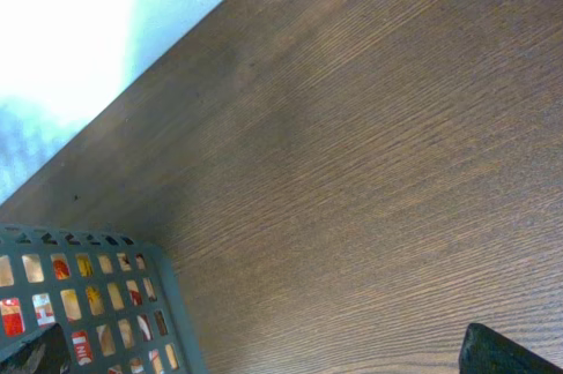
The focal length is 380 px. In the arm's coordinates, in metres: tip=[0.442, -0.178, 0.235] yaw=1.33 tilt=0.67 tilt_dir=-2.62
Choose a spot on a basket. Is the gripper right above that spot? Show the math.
Basket: pixel (4, 281)
Spot straight below the gripper: (414, 259)
Error right in the image ≈ -0.260 m
Error up in the image ≈ -0.013 m
Image right, in the arm's axes = (cos(yaw), sin(yaw)) = (cos(1.33), sin(1.33)) = (0.238, 0.971)
Image up, in the arm's axes = (-sin(yaw), cos(yaw)) = (-0.971, 0.238)
Move = error right × image right + error up × image up = -0.260 × (0.238, 0.971) + (-0.013) × (-0.971, 0.238) = (-0.049, -0.256) m
New position = tip + move = (0.442, -0.178) + (-0.049, -0.256) = (0.393, -0.434) m
Distance to move = √((-0.049)² + (-0.256)²) = 0.261 m
Lined up (within 0.02 m)? 0.261 ≥ 0.02, so no
